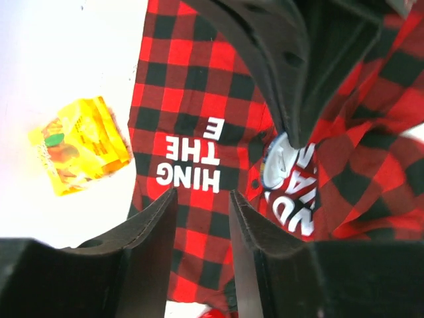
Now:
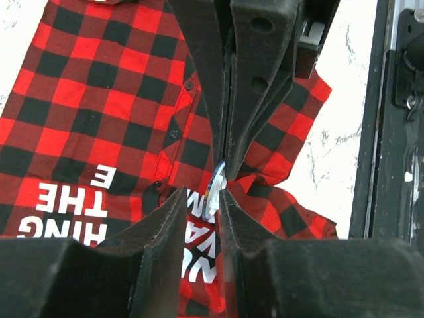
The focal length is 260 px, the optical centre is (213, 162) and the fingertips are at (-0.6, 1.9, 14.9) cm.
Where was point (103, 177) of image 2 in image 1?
[213, 129]
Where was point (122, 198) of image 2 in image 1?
[231, 148]
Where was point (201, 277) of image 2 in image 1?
[299, 229]
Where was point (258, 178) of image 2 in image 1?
[376, 126]
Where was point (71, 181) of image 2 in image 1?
[189, 134]
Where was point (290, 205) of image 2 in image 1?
[421, 157]
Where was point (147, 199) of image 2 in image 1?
[252, 149]
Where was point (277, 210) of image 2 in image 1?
[400, 164]
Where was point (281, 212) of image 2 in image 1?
[406, 167]
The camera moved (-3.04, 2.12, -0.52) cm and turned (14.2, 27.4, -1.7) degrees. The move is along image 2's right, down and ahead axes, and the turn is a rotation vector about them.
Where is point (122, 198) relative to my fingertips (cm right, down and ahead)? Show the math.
In image 1: (231, 148)
Lens distortion: small
With the camera's turn undone = (231, 148) rotated by (-14.2, -27.4, 1.7) degrees = (98, 215)
Disparity in x = 98 − 122 = -24 px
Pixels from centre = 98 − 213 = -115 px
Depth = (focal length × move right − pixels from centre × move ahead) ÷ disparity = (260 × (-3.04) − (-115) × (-0.52)) ÷ (-24) = (-790.4 − 59.8) ÷ (-24) = -850.2 ÷ (-24) = 35.4 cm
Right of the camera = (x − centre x) × depth ÷ focal length = (122 − 213) × 35.4 ÷ 260 = -12.4 cm
Down from the camera = (y − centre y) × depth ÷ focal length = (198 − 162) × 35.4 ÷ 260 = 4.9 cm
Offset = (right, down, depth) − fingertips = (-12.4, 4.9, 35.4) − (-0.6, 1.9, 14.9) = (-11.8, 3.0, 20.5) cm
Would closing now pinch that exact spot? no
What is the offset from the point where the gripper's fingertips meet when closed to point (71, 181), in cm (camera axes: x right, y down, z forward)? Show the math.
In image 1: (189, 134)
Lens distortion: small
With the camera's turn undone = (189, 134) rotated by (-14.2, -27.4, 1.7) degrees = (45, 198)
Disparity in x = 45 − 71 = -26 px
Pixels from centre = 45 − 213 = -168 px
Depth = (focal length × move right − pixels from centre × move ahead) ÷ disparity = (260 × (-3.04) − (-168) × (-0.52)) ÷ (-26) = (-790.4 − 87.36) ÷ (-26) = -877.76 ÷ (-26) = 33.8 cm
Right of the camera ≈ -18.7 cm
Down from the camera ≈ 2.6 cm
Offset = (right, down, depth) − fingertips = (-18.7, 2.6, 33.8) − (-0.6, 1.9, 14.9) = (-18.1, 0.7, 18.9) cm
Would closing now pinch that exact spot? no
